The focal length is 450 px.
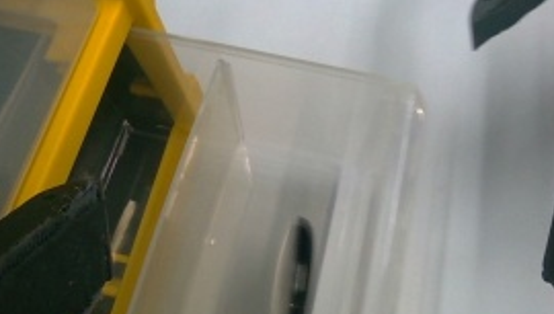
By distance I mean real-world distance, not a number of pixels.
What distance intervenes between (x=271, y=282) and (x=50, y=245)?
0.179 meters

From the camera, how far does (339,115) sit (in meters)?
0.195

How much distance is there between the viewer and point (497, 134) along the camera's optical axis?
10.19 inches

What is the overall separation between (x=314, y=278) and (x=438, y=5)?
19.8 cm

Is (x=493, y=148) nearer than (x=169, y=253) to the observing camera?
No

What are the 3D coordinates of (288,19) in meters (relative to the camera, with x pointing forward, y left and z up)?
(0.301, -0.008, 0.092)

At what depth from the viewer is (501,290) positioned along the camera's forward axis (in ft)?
0.741

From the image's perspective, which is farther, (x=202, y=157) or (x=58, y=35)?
(x=202, y=157)

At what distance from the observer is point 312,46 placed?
291 mm

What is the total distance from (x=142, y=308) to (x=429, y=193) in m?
0.165

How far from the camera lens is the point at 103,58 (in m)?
0.161

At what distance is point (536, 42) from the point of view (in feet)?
0.920

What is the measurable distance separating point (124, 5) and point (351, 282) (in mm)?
170

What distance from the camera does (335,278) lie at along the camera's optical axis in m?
0.235

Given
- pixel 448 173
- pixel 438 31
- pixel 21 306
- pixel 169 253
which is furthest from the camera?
pixel 438 31

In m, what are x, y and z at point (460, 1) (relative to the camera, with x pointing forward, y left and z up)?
(0.297, -0.123, 0.105)

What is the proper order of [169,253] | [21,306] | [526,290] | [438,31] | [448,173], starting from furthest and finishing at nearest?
[438,31] → [448,173] → [526,290] → [169,253] → [21,306]

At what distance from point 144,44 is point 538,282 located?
224 millimetres

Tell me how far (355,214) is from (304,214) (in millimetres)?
29

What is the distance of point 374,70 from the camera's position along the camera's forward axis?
0.281 m

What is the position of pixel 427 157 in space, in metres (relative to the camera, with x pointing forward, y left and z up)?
(0.257, -0.088, 0.000)

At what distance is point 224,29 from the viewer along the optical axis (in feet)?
0.990

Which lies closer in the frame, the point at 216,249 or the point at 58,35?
the point at 58,35
